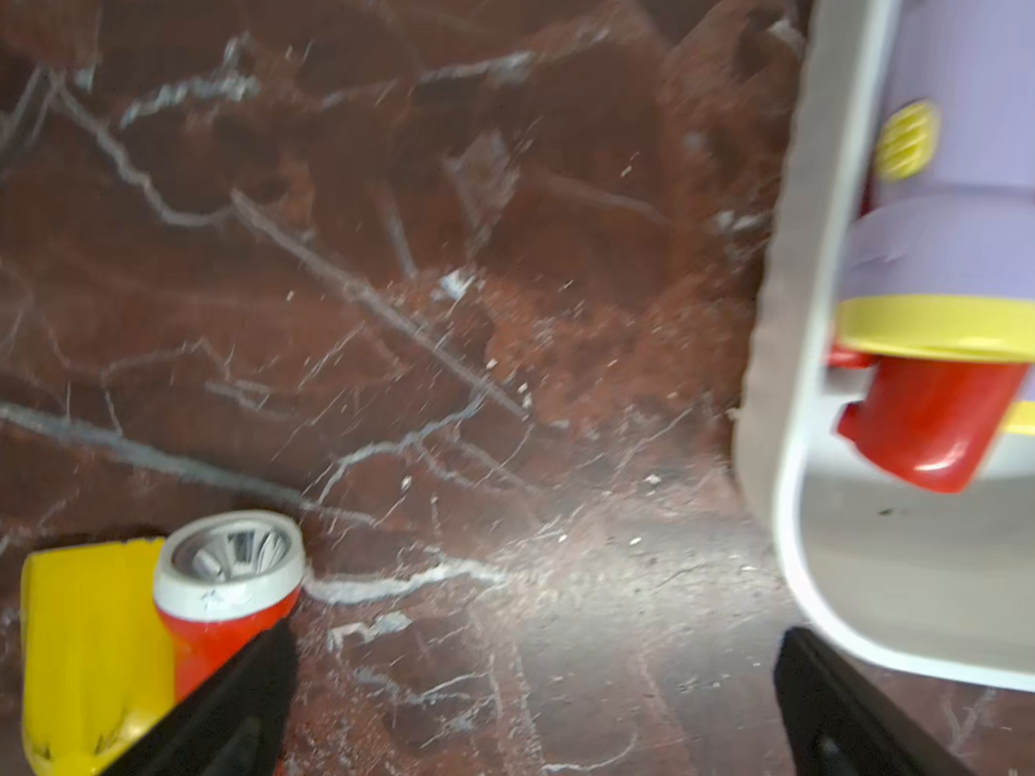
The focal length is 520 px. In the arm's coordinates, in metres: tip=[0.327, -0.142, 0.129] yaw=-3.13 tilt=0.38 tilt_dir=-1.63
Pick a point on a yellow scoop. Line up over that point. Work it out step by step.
Yellow scoop: at (89, 664)
Where the gripper would land: (525, 464)
Gap right in the image ~ -0.169 m
Gap up in the image ~ -0.067 m
Image right, in the arm's axes = (cos(yaw), sin(yaw)) = (cos(-3.13), sin(-3.13)) = (-1.000, -0.012)
Image up, in the arm's axes = (-sin(yaw), cos(yaw)) = (0.012, -1.000)
Move = gap right * image right + gap up * image up = -0.169 * (-1.000, -0.012) + (-0.067) * (0.012, -1.000) = (0.168, 0.069) m
Target = tip + move = (0.327, -0.142) + (0.168, 0.069) = (0.495, -0.073) m
Distance to move = sqrt(0.168**2 + 0.069**2) = 0.182 m
Lined up already (within 0.02 m)? 0.182 >= 0.02, so no
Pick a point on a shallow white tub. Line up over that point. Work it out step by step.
Shallow white tub: at (1000, 576)
Where the gripper would land: (525, 464)
Gap right in the image ~ 0.186 m
Gap up in the image ~ -0.039 m
Image right, in the arm's axes = (cos(yaw), sin(yaw)) = (cos(-3.13), sin(-3.13)) = (-1.000, -0.012)
Image up, in the arm's axes = (-sin(yaw), cos(yaw)) = (0.012, -1.000)
Move = gap right * image right + gap up * image up = 0.186 * (-1.000, -0.012) + (-0.039) * (0.012, -1.000) = (-0.186, 0.037) m
Target = tip + move = (0.327, -0.142) + (-0.186, 0.037) = (0.141, -0.105) m
Distance to move = sqrt((-0.186)**2 + 0.037**2) = 0.190 m
Lined up already (within 0.02 m)? 0.190 >= 0.02, so no
